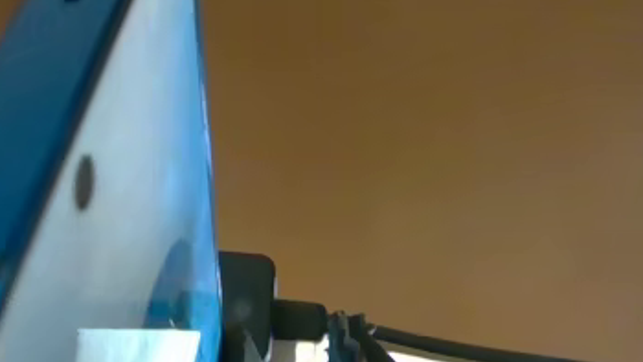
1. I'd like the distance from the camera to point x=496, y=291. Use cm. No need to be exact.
I'd estimate 86 centimeters.
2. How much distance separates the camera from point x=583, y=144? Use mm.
Its depth is about 749 millimeters.
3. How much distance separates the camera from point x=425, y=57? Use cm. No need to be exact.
Roughly 72 centimeters.
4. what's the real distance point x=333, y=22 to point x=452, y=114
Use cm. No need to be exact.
~18 centimeters
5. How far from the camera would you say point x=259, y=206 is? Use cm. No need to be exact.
Roughly 85 centimeters from the viewpoint.
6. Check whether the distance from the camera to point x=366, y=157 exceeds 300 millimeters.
yep
